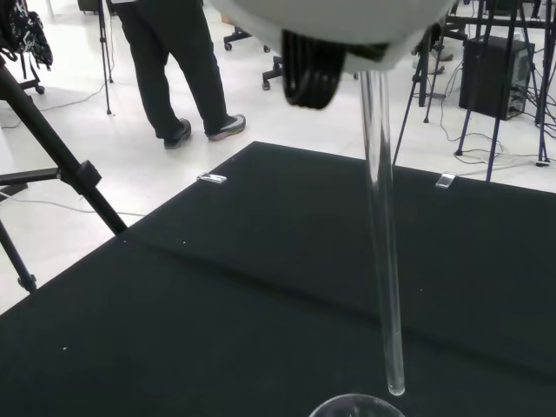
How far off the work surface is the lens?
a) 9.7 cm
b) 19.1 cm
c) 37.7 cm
c
